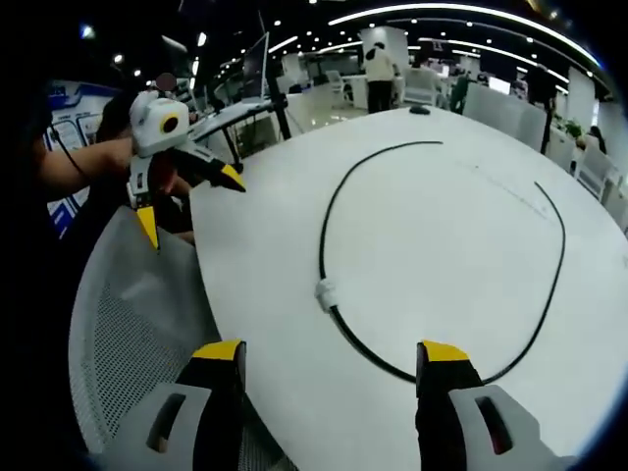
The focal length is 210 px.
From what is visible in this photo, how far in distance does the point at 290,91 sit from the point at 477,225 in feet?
18.43

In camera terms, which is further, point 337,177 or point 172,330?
point 337,177

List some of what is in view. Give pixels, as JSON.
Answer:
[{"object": "cable", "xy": [348, 334]}]

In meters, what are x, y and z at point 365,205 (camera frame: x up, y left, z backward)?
(0.062, -0.069, -0.331)

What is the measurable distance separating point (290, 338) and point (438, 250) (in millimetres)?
213

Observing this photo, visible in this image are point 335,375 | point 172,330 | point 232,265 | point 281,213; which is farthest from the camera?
point 281,213

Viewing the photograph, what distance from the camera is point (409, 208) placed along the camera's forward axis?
310mm

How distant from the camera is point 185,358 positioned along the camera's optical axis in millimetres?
183

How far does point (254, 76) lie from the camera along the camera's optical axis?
49.4 cm

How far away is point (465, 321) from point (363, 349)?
119 millimetres

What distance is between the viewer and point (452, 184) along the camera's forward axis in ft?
1.11

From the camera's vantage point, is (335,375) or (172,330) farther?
(172,330)

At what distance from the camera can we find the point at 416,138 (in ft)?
1.67

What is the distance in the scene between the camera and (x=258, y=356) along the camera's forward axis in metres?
0.19

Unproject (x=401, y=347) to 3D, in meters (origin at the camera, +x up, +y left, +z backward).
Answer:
(-0.103, -0.078, -0.177)

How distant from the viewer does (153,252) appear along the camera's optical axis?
0.24m

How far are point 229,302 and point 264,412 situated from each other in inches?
5.73

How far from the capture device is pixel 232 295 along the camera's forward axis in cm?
25.0
